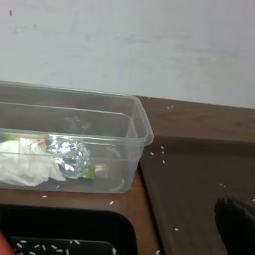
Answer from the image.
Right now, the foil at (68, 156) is 7.2 inches from the gripper tips.
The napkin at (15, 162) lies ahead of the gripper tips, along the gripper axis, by 6.2 inches.
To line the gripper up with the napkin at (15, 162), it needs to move 4.4 inches left.
